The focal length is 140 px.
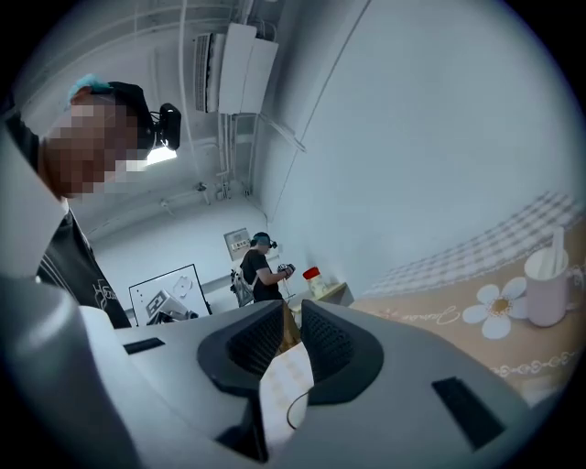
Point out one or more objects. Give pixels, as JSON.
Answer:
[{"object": "cup", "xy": [548, 296]}]

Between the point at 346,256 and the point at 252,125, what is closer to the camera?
the point at 346,256

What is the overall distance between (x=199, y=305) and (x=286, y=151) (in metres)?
2.286

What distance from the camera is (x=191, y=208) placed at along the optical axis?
8.068ft

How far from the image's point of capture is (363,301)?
595 mm

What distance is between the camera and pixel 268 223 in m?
2.775

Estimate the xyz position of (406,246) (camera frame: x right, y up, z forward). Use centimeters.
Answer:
(71.1, -8.3, 72.2)

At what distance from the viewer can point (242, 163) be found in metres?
2.364

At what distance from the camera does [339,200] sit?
3.674 feet

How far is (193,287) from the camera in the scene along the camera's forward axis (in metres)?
1.605

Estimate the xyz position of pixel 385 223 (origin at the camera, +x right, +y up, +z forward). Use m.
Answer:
(0.616, 0.071, 0.829)

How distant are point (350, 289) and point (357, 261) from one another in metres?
0.371

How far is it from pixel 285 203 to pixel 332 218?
893 mm

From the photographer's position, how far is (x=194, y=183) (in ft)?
7.309

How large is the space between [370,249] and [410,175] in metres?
0.604

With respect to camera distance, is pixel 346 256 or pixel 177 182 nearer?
pixel 346 256

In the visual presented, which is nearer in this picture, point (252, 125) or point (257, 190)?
point (252, 125)

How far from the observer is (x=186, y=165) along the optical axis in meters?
1.863
